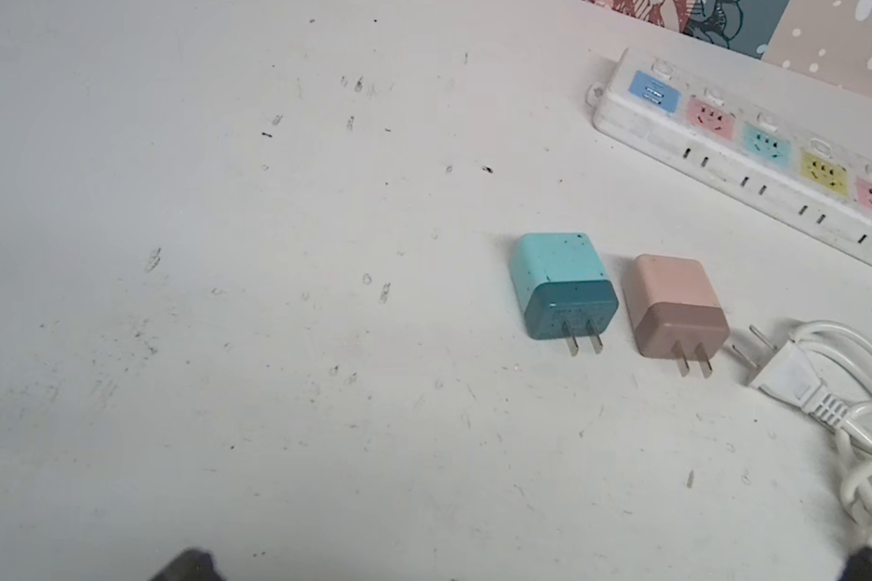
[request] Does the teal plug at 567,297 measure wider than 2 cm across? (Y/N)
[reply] Y
